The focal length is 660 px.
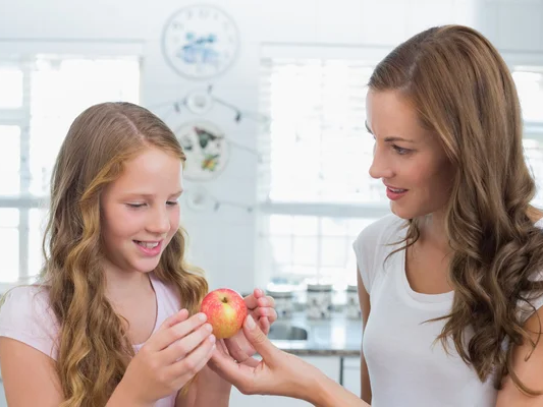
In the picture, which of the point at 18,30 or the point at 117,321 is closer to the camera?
the point at 117,321

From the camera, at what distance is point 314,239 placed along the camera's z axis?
4077mm

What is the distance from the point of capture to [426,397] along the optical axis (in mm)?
1283

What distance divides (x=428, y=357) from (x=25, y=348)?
0.76 meters

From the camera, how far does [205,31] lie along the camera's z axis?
3.90 metres

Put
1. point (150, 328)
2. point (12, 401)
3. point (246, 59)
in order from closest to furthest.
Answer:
point (12, 401) < point (150, 328) < point (246, 59)

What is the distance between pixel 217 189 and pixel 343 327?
3.83 feet

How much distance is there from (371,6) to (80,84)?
5.99ft

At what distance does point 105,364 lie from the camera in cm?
127

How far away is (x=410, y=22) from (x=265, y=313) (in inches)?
119

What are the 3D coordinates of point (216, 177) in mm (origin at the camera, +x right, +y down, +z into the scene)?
(-328, -155, 3923)

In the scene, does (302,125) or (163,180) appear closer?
(163,180)

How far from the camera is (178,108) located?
3889 millimetres

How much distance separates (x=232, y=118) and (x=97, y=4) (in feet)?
3.44

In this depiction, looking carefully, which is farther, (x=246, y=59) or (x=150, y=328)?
(x=246, y=59)

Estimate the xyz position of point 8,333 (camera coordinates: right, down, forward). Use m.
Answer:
(-0.48, 0.24, 1.20)

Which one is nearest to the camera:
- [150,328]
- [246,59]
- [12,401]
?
[12,401]

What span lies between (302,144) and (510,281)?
2.85 meters

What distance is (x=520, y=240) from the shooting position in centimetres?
121

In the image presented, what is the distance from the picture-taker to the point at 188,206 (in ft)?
12.8

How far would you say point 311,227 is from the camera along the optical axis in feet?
13.4

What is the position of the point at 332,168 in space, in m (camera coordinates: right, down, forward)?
(0.37, -0.21, 4.00)

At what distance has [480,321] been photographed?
4.03 feet
